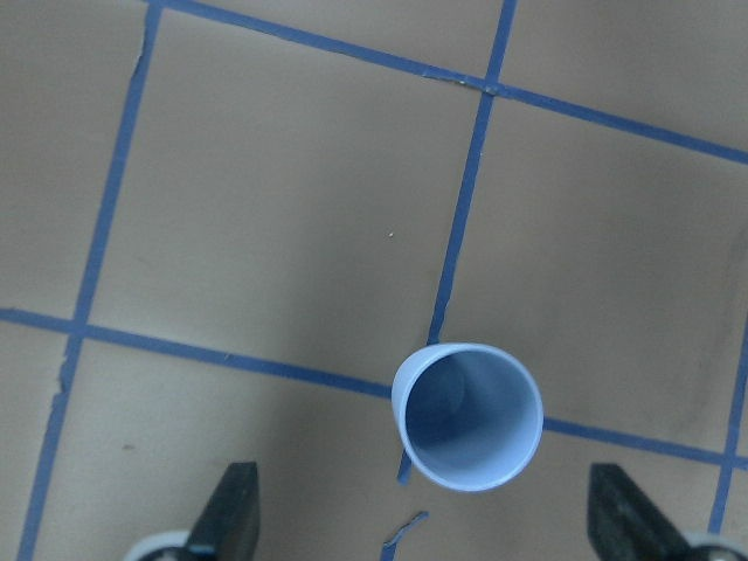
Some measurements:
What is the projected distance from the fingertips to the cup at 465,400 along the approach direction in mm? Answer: 227 millimetres
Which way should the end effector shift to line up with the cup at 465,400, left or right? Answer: Right
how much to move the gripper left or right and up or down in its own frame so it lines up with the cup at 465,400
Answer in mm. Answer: Right by 50 millimetres and down by 53 millimetres
